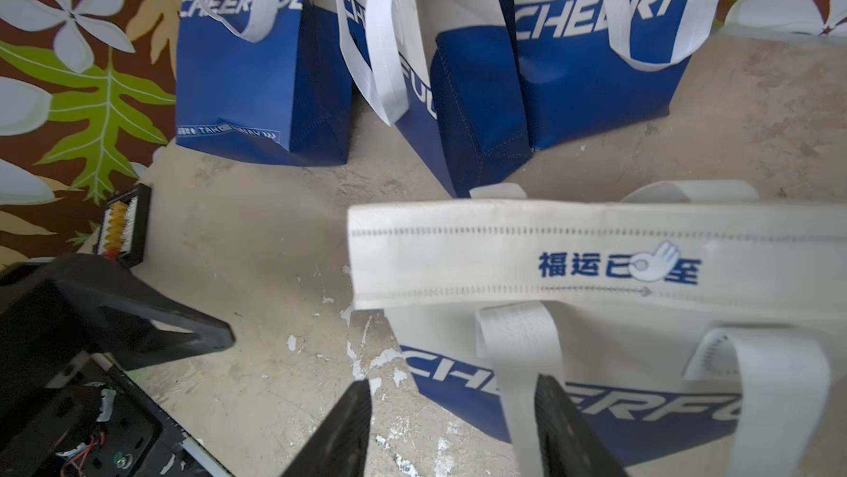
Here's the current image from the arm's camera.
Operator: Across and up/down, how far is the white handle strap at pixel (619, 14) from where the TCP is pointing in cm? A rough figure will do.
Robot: 14 cm to the right and 11 cm up should do it.
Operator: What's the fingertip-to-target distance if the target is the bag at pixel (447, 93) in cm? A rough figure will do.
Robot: Estimated at 23 cm.
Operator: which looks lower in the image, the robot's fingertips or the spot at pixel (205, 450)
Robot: The spot at pixel (205, 450) is lower in the image.
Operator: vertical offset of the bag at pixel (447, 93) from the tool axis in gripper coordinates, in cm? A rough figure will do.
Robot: The up/down offset of the bag at pixel (447, 93) from the tool axis, in the end effector's frame, is 5 cm up.
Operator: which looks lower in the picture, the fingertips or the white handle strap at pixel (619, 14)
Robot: In the picture, the fingertips appear lower than the white handle strap at pixel (619, 14).
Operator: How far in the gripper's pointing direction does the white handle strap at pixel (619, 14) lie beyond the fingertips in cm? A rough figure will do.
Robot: Approximately 25 cm.
